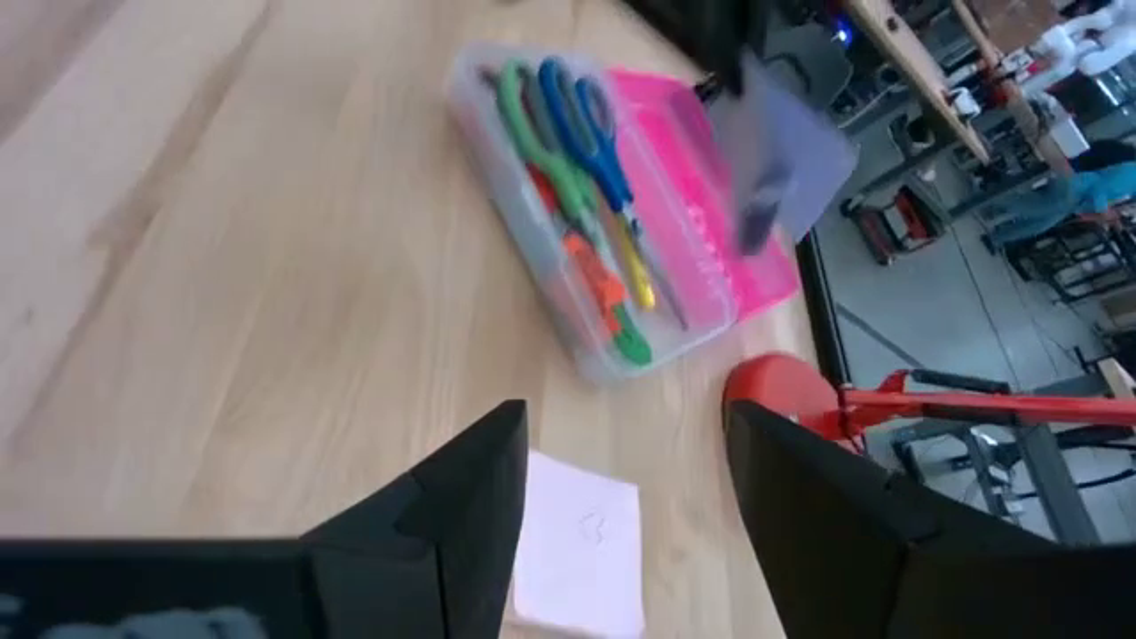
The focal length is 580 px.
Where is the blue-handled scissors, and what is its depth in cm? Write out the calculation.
Pixel: (577, 103)
Endpoints: (559, 59), (654, 296)
Span in pixels = √((654 - 559)² + (296 - 59)²) = 255 px
Real span ≈ 16.3 cm
Distance = focal length · real span / span in pixels = 580 · 16.3 / 255 = 37.1 cm
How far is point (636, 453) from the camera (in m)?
0.33
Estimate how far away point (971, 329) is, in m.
3.94
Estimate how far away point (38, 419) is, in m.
0.17
